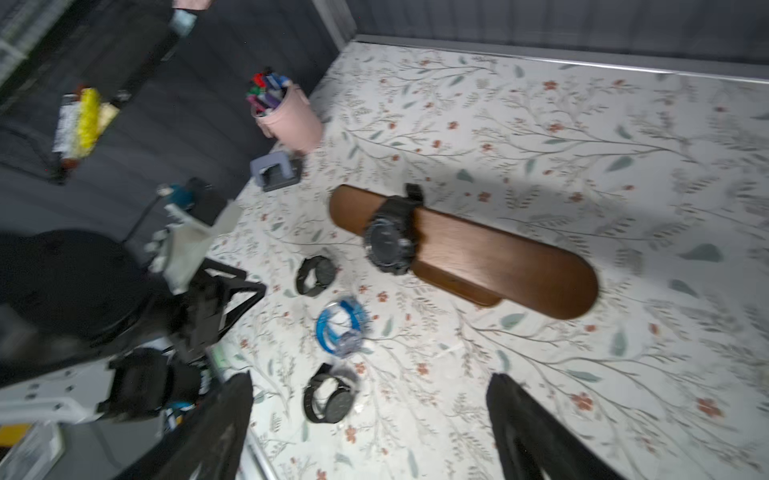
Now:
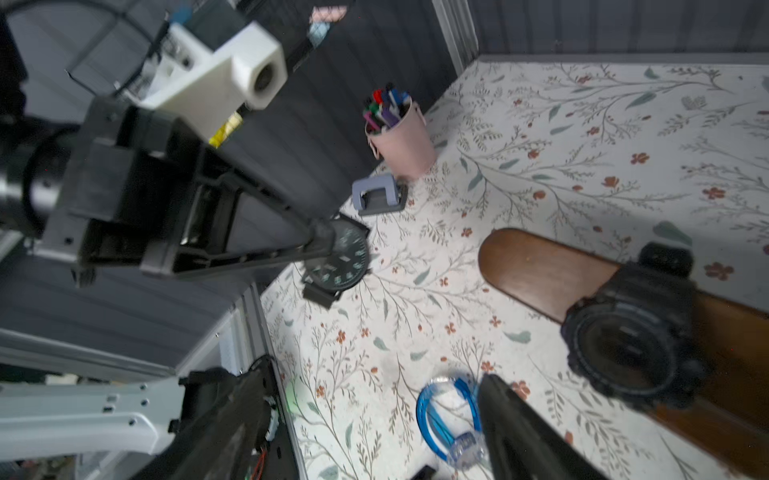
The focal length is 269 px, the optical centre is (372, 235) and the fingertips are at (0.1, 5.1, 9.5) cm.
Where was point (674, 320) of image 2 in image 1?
[398, 222]
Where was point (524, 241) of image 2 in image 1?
[350, 192]
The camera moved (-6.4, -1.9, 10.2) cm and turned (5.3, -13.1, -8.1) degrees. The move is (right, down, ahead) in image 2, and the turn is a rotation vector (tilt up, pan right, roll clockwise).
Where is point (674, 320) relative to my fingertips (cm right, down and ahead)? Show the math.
In image 1: (398, 222)
Lens distortion: small
With the camera's turn undone = (398, 222) rotated by (-5.3, 13.1, 8.1) degrees = (462, 255)
Parallax in x = 462 - 674 = -212 px
Pixels from centre = 462 - 372 = 90 px
Depth = (focal length * move right - pixels from centre * move ahead) / parallax = (269 * (-6.4) - 90 * 10.2) / (-212) = (-1721.6 - 918) / (-212) = -2639.6 / (-212) = 12.5 cm
Right of the camera: about 14.1 cm
Down from the camera: about 3.7 cm
Offset = (right, down, depth) - fingertips = (14.1, 3.7, 12.5) - (0.1, 5.1, 9.5) = (14.0, -1.4, 3.0) cm
If I closed now, would that point be between the fingertips? no
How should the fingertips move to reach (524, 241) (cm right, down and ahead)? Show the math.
In image 1: (350, 192)
Lens distortion: small
With the camera's turn undone = (350, 192) rotated by (-5.3, 13.1, 8.1) degrees = (416, 219)
Parallax in x = 416 - 524 = -108 px
Pixels from centre = 416 - 372 = 44 px
Depth = (focal length * move right - pixels from centre * move ahead) / parallax = (269 * (-6.4) - 44 * 10.2) / (-108) = (-1721.6 - 448.8) / (-108) = -2170.4 / (-108) = 20.1 cm
Right of the camera = (x - centre x) * depth / focal length = (524 - 372) * 20.1 / 269 = 11.4 cm
Down from the camera = (y - centre y) * depth / focal length = (241 - 235) * 20.1 / 269 = 0.4 cm
Offset = (right, down, depth) - fingertips = (11.4, 0.4, 20.1) - (0.1, 5.1, 9.5) = (11.3, -4.7, 10.6) cm
If I closed now, would that point be between the fingertips? no
